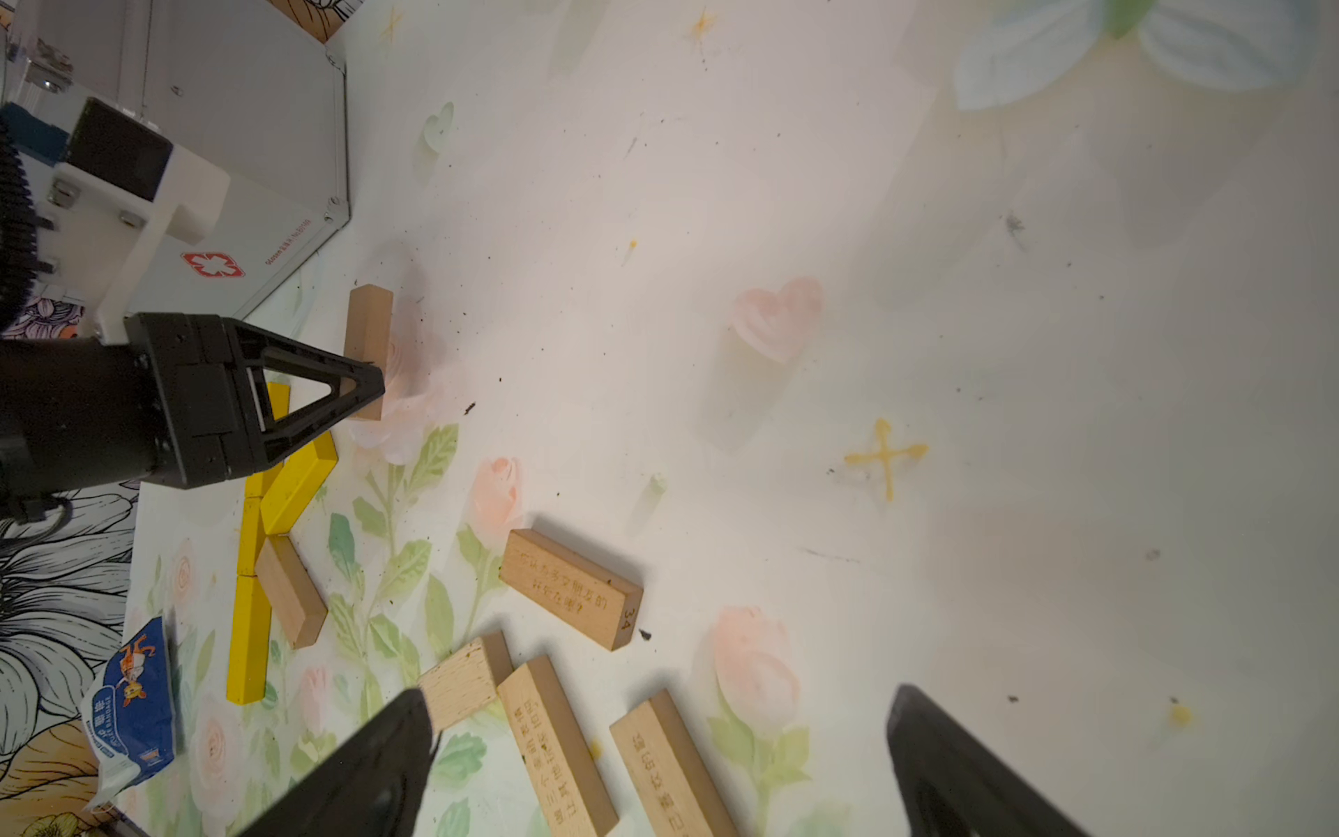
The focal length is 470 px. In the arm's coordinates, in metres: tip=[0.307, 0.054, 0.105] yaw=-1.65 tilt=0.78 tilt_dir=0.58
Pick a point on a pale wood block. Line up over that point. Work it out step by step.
Pale wood block: pixel (560, 579)
Going straight down, the gripper lands at: (795, 609)
Offset right in the image ≈ -0.106 m
Offset up in the image ≈ 0.004 m
Image right, in the arm's axes = (cos(yaw), sin(yaw)) = (cos(-1.65), sin(-1.65)) = (-0.079, -0.997)
Image up, in the arm's axes = (-sin(yaw), cos(yaw)) = (0.997, -0.079)
Move = offset right × image right + offset up × image up = -0.106 × (-0.079, -0.997) + 0.004 × (0.997, -0.079) = (0.012, 0.105) m
New position = tip + move = (0.307, 0.054) + (0.012, 0.105) = (0.319, 0.159) m
Distance to move = √(0.012² + 0.105²) = 0.106 m
Lined up already (within 0.02 m)? 0.106 ≥ 0.02, so no
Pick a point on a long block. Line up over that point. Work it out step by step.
Long block: pixel (671, 780)
Going straight down, the gripper lands at: (795, 609)
Offset right in the image ≈ -0.046 m
Offset up in the image ≈ -0.063 m
Image right, in the arm's axes = (cos(yaw), sin(yaw)) = (cos(-1.65), sin(-1.65)) = (-0.079, -0.997)
Image up, in the arm's axes = (-sin(yaw), cos(yaw)) = (0.997, -0.079)
Move = offset right × image right + offset up × image up = -0.046 × (-0.079, -0.997) + (-0.063) × (0.997, -0.079) = (-0.059, 0.051) m
New position = tip + move = (0.307, 0.054) + (-0.059, 0.051) = (0.248, 0.105) m
Distance to move = √((-0.059)² + 0.051²) = 0.078 m
Lined up already (within 0.02 m)? 0.078 ≥ 0.02, so no
